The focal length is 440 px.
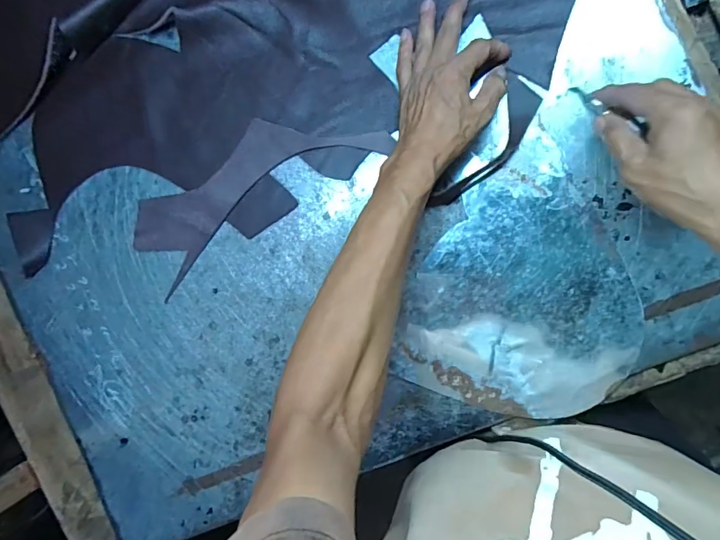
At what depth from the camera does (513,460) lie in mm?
335

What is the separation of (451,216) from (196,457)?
399 mm

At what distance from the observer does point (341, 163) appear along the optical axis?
1.495ft

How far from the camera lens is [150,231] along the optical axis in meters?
0.502

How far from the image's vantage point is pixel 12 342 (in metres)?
0.543

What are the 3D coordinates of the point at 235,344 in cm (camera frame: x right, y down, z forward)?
(-14.0, 8.4, 49.6)

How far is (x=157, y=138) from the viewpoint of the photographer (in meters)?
0.485

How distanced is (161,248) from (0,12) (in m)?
0.399

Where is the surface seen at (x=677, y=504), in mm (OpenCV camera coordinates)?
(189, 139, 263)

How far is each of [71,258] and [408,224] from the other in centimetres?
41.4

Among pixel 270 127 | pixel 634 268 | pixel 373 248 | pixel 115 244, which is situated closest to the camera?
pixel 373 248

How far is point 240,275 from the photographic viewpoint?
0.489 m

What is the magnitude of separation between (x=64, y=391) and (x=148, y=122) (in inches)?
13.33

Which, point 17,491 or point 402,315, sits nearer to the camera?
point 402,315

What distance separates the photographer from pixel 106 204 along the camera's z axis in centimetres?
50.9

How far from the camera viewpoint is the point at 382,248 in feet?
1.119

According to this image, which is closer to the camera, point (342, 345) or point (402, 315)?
point (342, 345)

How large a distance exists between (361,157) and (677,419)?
1396 millimetres

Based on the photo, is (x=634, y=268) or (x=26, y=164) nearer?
(x=634, y=268)

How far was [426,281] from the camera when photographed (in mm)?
451

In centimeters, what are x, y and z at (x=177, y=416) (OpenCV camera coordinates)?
(-21.3, 17.1, 51.6)

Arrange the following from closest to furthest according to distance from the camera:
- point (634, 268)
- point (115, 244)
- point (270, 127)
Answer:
1. point (634, 268)
2. point (270, 127)
3. point (115, 244)

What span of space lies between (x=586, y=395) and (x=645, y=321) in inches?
3.50
